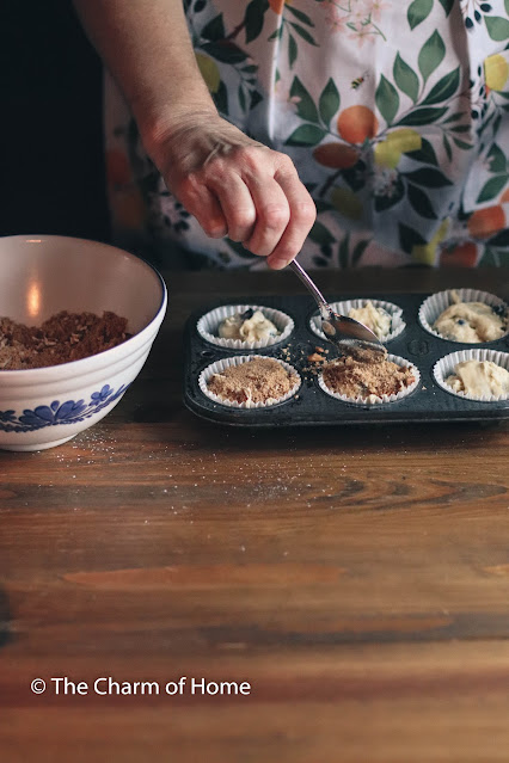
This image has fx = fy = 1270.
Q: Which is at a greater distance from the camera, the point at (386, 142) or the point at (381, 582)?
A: The point at (386, 142)
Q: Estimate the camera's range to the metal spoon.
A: 85.8 cm
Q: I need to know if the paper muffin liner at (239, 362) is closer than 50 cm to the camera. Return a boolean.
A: False
